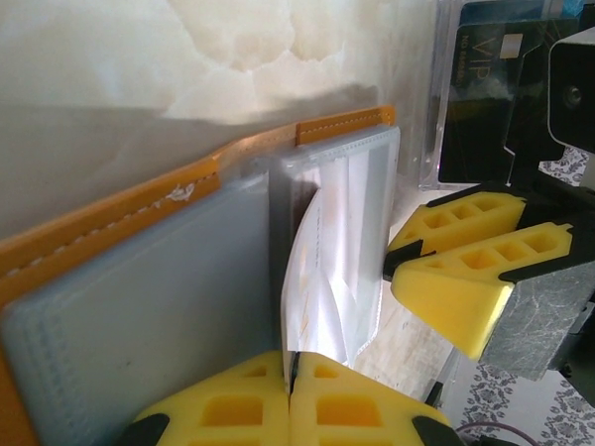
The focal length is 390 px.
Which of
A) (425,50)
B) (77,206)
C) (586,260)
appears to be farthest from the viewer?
(425,50)

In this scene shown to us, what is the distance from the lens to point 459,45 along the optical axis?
200 millimetres

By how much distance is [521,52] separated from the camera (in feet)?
0.641

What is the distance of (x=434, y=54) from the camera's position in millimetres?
203

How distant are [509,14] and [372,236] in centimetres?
13.7

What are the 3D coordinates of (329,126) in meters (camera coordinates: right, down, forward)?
(0.010, -0.030, 0.124)

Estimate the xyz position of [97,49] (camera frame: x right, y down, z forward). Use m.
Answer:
(-0.033, -0.029, 0.064)

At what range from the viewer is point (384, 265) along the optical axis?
6.33 inches

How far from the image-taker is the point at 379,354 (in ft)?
0.861

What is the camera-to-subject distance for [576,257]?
131 millimetres

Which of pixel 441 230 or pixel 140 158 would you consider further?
pixel 441 230

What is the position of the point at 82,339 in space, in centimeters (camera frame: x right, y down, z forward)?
(-3.3, 1.8, 5.8)

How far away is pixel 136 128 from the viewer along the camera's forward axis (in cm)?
7.3

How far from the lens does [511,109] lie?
0.683 ft

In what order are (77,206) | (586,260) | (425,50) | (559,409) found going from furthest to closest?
1. (559,409)
2. (425,50)
3. (586,260)
4. (77,206)

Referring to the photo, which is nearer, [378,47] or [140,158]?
[140,158]

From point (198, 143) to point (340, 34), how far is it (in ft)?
0.221

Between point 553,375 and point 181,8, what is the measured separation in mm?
853

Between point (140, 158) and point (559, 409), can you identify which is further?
point (559, 409)

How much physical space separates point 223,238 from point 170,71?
1.36 inches

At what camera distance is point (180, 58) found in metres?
0.078

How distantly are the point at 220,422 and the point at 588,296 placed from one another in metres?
0.132

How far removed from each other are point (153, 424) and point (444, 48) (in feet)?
0.692
